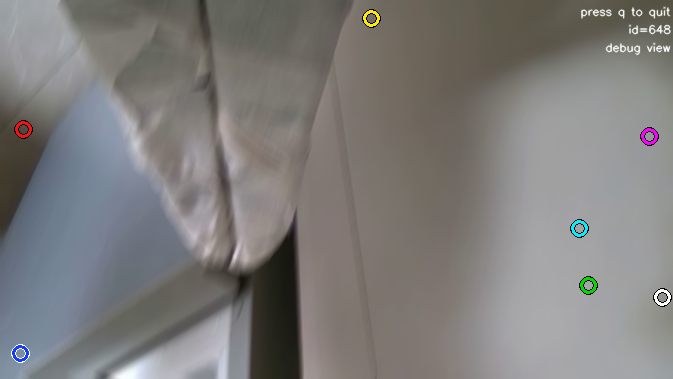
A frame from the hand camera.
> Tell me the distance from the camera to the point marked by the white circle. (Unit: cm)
30.7
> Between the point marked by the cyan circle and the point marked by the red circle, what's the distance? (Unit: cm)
128.2
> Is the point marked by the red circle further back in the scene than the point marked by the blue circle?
Yes
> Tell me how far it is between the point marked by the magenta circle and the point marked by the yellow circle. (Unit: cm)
40.0
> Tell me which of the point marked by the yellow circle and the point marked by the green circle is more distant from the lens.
point marked by the yellow circle
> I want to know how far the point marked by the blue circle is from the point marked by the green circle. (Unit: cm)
59.9
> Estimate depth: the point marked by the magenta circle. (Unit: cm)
36.7
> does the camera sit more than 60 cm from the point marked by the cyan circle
No
